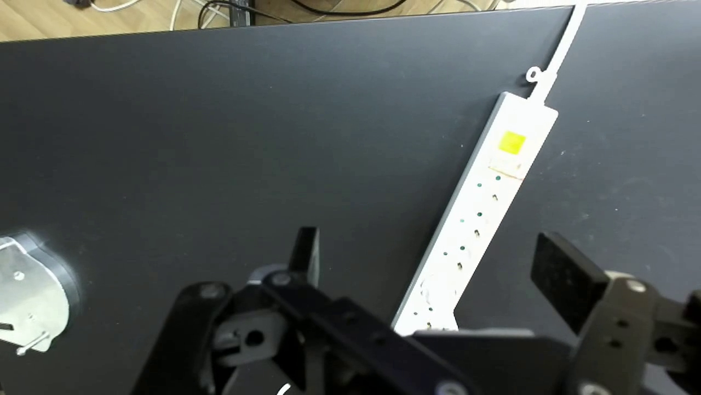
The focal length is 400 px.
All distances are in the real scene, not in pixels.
Euclidean the spot at (61, 35)–the spot at (12, 119): 1077 millimeters
distance camera to the spot at (53, 166): 534 millimeters
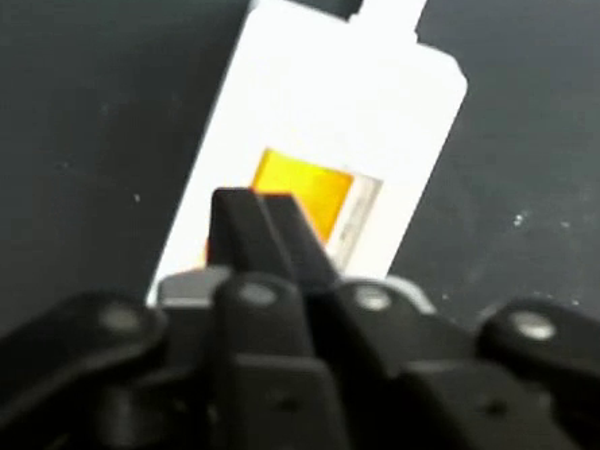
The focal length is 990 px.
Euclidean the spot at (343, 301)–the spot at (579, 72): 155 millimeters
distance camera to the spot at (579, 72): 266 millimeters
